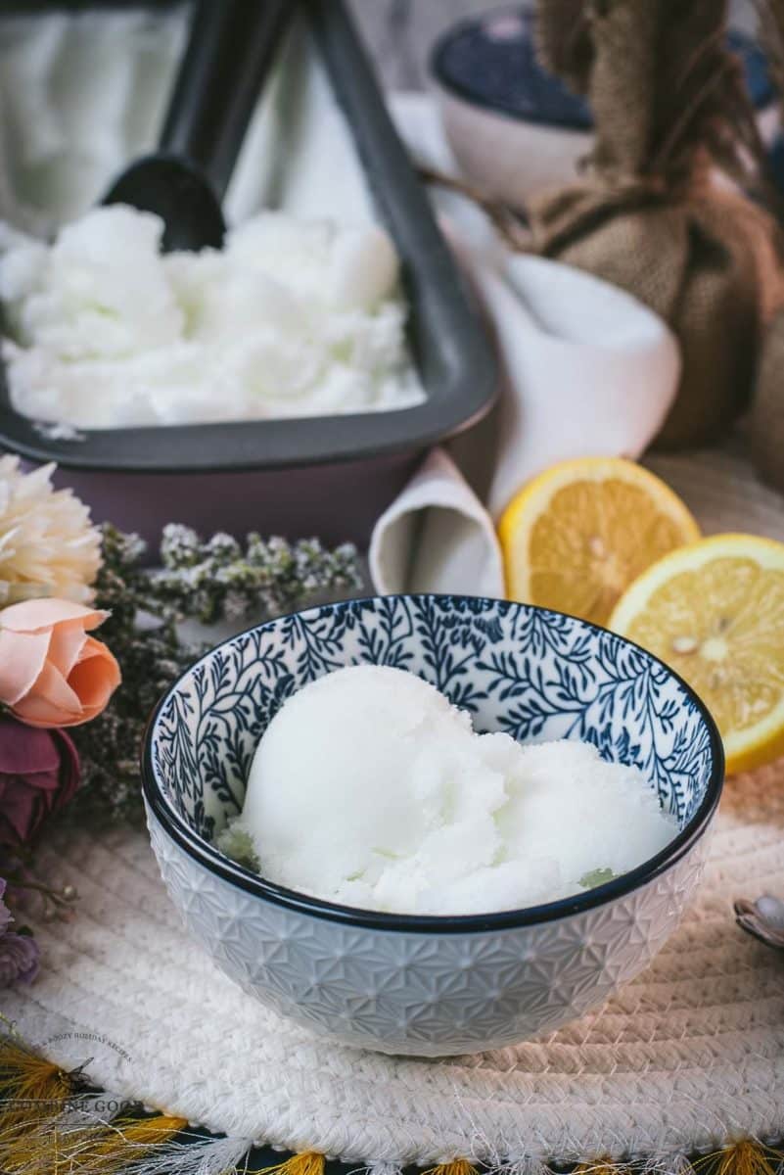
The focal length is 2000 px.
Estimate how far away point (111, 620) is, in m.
0.504
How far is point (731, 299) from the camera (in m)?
0.680
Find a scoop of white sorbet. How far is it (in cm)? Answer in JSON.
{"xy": [434, 803], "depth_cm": 42.6}
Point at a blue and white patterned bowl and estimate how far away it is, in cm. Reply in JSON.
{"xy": [430, 953], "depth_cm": 38.0}
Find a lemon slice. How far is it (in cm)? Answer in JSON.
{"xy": [588, 535], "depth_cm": 56.2}
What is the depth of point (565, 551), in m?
0.556
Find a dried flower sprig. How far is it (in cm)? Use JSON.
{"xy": [162, 640], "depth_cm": 50.8}
